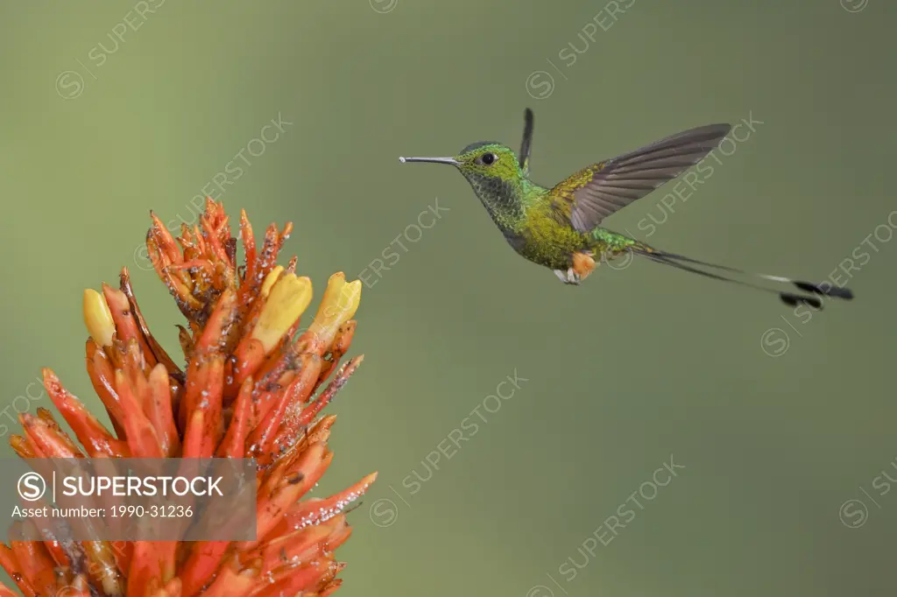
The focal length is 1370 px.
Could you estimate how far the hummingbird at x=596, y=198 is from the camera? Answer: 0.322 meters.
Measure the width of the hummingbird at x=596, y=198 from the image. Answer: 0.030 meters.
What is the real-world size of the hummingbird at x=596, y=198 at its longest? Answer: 0.110 meters.
